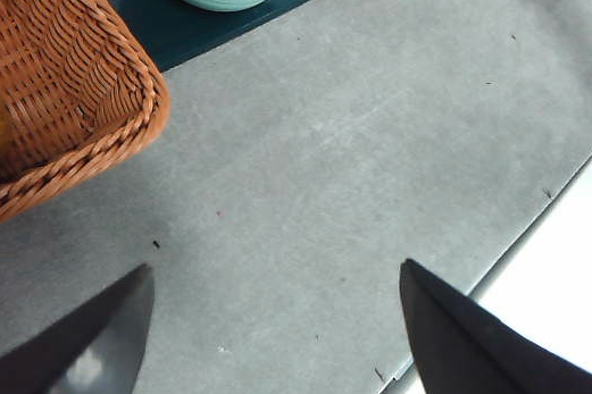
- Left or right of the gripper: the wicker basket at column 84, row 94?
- Left
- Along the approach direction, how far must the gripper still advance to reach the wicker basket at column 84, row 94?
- About 19.8 centimeters
